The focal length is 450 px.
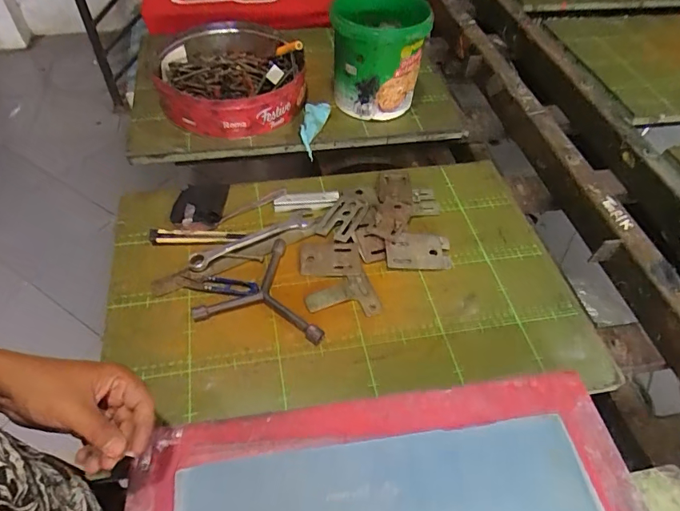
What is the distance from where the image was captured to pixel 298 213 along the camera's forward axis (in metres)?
0.66

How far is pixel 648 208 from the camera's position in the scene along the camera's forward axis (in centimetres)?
81.5

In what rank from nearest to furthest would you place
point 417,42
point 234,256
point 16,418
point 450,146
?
point 16,418 → point 234,256 → point 417,42 → point 450,146

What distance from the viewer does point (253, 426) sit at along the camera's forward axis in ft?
1.48

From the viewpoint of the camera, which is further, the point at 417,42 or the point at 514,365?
the point at 417,42

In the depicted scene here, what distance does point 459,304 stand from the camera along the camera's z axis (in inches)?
23.02

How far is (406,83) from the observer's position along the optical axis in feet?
2.53

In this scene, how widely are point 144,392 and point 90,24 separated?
1.96m

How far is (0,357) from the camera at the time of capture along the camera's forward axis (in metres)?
0.36

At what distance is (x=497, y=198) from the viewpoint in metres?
0.71

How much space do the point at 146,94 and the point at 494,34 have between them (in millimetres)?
791

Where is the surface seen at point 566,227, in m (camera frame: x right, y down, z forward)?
(0.773, -0.097, 1.560)

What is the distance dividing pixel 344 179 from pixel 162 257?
11.52 inches

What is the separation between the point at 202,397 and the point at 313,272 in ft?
0.69

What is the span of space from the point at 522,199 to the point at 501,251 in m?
0.12

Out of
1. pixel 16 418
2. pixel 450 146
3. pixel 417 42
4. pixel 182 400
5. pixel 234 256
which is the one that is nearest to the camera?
pixel 16 418

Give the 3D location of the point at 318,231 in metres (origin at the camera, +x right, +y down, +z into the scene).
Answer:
(-0.032, -0.035, 0.642)

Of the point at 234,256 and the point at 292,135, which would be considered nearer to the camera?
the point at 234,256

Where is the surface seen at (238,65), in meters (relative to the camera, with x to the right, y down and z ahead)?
(-0.189, -0.353, 0.835)

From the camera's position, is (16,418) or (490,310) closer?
(16,418)

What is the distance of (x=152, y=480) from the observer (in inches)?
16.14

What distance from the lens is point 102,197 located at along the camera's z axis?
1894mm

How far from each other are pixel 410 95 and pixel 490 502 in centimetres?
63.6
